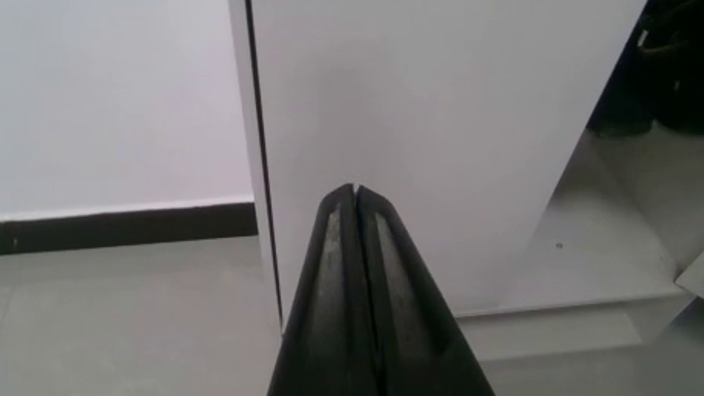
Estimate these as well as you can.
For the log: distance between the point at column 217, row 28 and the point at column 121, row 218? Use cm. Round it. 35 centimetres
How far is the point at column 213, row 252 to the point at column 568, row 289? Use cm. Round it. 53 centimetres
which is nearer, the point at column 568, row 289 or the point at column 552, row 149 the point at column 552, row 149
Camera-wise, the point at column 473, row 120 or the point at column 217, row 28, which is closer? the point at column 473, row 120
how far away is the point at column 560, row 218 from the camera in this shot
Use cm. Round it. 72 centimetres
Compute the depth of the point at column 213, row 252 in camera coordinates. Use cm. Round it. 81 centimetres
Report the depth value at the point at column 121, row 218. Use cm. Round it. 76 centimetres
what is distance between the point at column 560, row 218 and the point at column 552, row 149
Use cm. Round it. 32 centimetres
